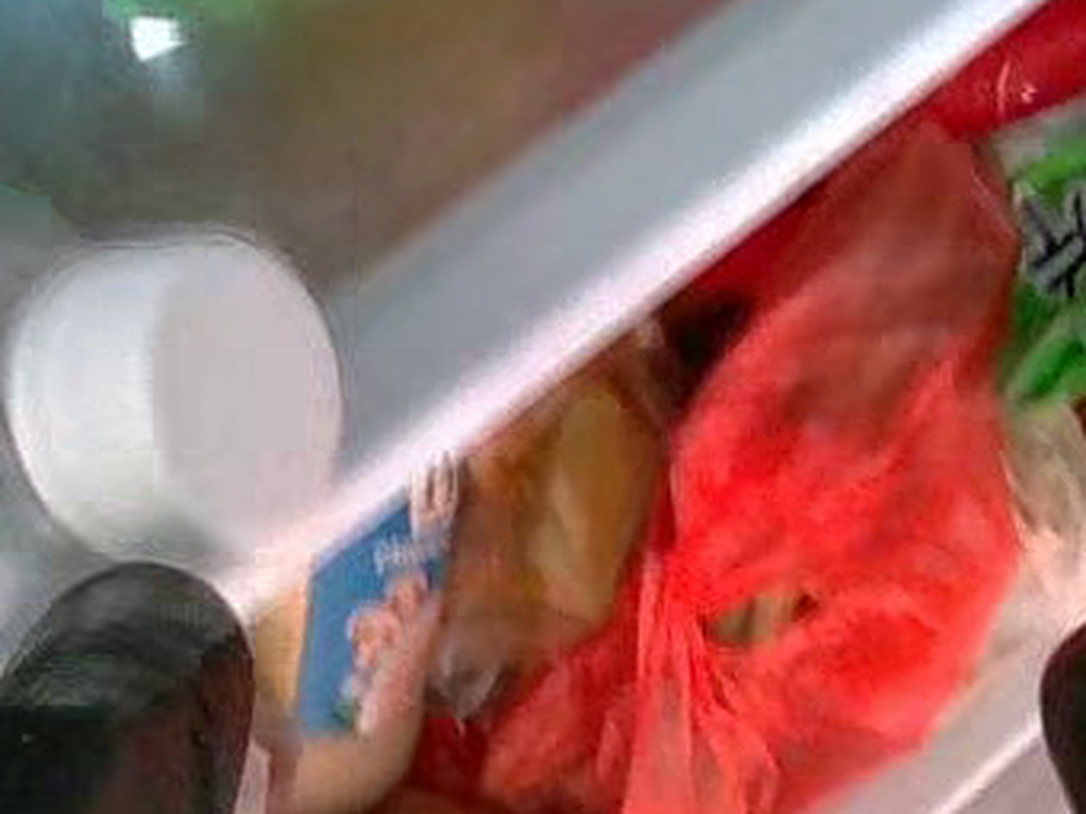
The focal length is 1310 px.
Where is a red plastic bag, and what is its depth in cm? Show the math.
Position in the image: (835, 505)
Edge pixels: (674, 440), (985, 630)
Size in pixels = √((985 − 674)² + (630 − 440)²) = 364 px
Real size ≈ 8.2 cm
Depth = focal length × real size / size in pixels = 1310 × 8.2 / 364 = 29.5 cm
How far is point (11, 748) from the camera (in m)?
0.07
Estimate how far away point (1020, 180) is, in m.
0.28
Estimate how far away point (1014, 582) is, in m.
0.29
